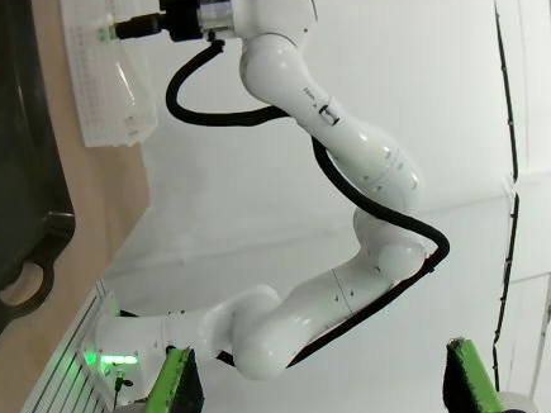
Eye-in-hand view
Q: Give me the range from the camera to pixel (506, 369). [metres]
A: I'd estimate 1.857 metres.
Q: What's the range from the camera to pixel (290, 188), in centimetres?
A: 161.4 centimetres or so.
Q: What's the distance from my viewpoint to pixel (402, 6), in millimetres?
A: Somewhere near 1403 millimetres.
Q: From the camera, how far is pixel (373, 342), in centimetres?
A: Pixel (373, 342) sits about 172.8 centimetres away.
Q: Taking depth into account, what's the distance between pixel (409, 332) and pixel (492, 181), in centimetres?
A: About 67.2 centimetres, straight-line.
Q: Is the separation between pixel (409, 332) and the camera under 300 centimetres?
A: Yes.
